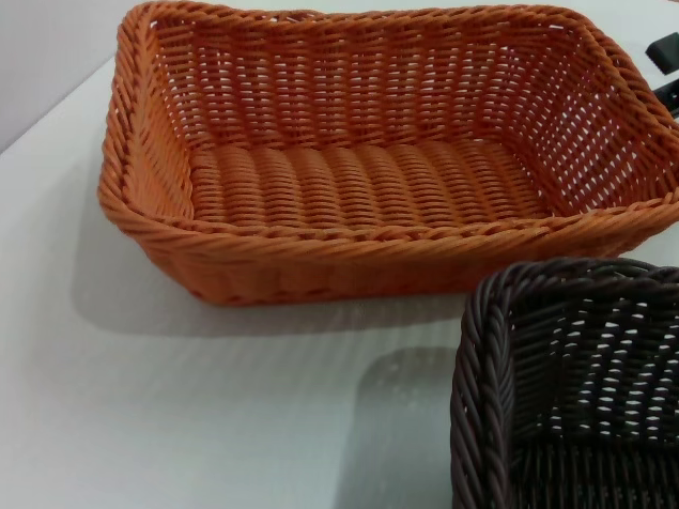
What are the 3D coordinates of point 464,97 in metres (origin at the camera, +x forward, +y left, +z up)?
(0.456, -0.087, 0.109)

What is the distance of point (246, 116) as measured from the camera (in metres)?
0.44

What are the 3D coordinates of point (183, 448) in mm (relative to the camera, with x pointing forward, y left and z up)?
(303, 72, -90)

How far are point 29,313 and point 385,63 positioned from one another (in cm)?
26.4

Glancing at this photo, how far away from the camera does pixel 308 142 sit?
17.94 inches

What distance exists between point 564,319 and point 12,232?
12.21 inches

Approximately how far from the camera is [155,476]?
11.54 inches

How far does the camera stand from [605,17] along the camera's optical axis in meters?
0.64

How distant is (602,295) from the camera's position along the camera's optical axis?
0.876 ft

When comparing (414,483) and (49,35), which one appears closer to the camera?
(414,483)

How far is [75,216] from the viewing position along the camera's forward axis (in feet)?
1.31

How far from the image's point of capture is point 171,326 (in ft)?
1.15

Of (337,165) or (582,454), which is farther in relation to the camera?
(337,165)

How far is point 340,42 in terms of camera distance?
420 mm

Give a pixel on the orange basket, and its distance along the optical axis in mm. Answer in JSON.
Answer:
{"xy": [387, 158], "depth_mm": 455}

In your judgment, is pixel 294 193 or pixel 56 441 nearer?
pixel 56 441

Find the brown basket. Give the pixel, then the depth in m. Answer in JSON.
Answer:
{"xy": [562, 384], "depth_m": 0.299}

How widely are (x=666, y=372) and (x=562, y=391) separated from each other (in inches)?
1.76

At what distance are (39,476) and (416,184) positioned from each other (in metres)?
0.28
